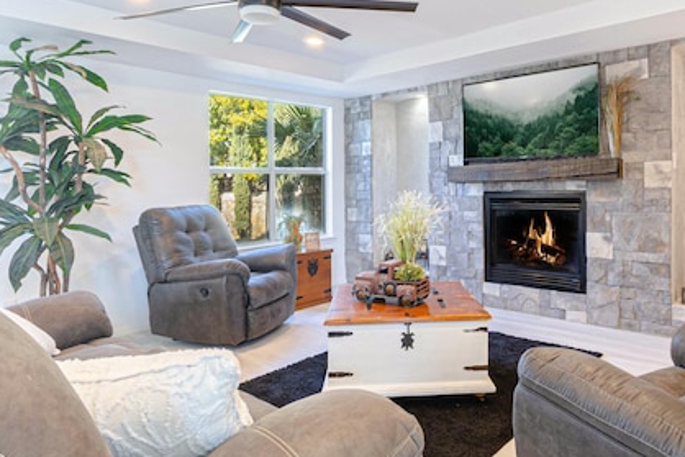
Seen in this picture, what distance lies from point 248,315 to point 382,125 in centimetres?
285

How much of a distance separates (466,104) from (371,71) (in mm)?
972

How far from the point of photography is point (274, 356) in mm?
3448

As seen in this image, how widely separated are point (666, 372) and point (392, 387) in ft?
4.27

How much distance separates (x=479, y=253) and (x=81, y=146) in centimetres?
325

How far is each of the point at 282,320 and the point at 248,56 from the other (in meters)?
2.20

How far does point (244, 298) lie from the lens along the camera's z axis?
11.6ft

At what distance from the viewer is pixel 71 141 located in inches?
137

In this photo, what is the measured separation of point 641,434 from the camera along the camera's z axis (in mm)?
1073

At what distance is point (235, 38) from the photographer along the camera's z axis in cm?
279

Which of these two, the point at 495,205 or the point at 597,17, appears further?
the point at 495,205

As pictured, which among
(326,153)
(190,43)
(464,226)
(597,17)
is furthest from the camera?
(326,153)

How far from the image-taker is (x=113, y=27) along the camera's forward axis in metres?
3.42

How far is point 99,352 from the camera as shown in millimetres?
2053

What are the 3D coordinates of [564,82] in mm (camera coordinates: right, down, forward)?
(1823, -1197, 3640)

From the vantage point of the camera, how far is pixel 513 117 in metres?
3.99

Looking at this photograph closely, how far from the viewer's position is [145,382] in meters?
0.97

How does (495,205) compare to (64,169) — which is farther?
(495,205)

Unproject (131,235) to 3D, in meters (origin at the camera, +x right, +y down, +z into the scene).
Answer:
(-1.71, 0.04, 4.29)

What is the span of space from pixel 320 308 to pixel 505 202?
2021mm

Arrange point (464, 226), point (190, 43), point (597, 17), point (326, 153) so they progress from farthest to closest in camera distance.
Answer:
point (326, 153) → point (464, 226) → point (190, 43) → point (597, 17)

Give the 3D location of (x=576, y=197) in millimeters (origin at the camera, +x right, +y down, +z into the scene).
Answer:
(1940, -258, 3725)

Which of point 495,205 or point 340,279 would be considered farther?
point 340,279
